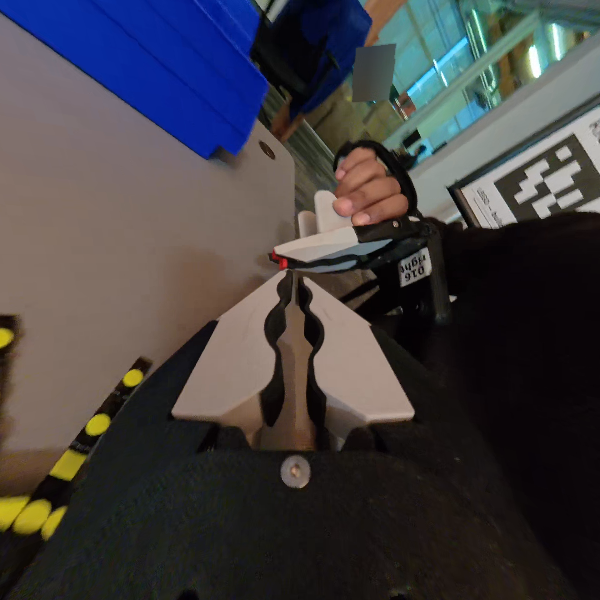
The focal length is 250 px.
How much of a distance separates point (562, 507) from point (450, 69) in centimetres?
573.7

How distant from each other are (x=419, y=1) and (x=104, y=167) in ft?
19.07

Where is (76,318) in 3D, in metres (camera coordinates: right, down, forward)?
(-0.116, 0.009, 0.130)

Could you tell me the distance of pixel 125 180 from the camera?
188 millimetres

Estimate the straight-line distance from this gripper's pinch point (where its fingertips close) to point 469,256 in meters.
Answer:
0.33

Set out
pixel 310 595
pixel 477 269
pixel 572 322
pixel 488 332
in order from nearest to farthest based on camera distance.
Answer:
pixel 310 595 → pixel 572 322 → pixel 488 332 → pixel 477 269

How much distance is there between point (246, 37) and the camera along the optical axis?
1.085ft

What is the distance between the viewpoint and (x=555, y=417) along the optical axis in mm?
194

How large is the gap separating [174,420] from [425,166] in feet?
10.43

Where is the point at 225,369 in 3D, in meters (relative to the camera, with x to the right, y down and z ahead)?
(-0.023, 0.021, 0.076)

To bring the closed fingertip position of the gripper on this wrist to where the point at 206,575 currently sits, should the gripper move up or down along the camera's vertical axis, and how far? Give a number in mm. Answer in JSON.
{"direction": "down", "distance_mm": 56}

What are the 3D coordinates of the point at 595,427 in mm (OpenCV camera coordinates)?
(208, 90, 177)

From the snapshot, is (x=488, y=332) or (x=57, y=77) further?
(x=488, y=332)

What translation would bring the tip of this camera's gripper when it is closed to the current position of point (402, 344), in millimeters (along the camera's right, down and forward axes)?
(113, 64, 126)

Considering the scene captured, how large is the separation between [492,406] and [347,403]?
0.765 ft

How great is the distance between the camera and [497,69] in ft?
10.90

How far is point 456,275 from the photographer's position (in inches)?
14.74

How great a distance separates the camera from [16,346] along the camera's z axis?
111 mm

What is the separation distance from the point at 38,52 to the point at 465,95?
4.88m

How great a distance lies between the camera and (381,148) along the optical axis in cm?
24.0

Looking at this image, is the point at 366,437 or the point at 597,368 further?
the point at 597,368

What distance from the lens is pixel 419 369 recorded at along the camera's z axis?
0.255 feet

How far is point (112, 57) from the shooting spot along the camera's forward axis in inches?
7.72

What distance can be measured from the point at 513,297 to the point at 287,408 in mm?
271

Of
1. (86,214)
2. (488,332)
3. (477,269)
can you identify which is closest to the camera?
(86,214)

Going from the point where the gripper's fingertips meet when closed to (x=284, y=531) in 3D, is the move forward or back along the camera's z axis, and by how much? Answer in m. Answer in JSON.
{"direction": "back", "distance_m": 0.110}

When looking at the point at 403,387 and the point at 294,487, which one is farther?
the point at 403,387
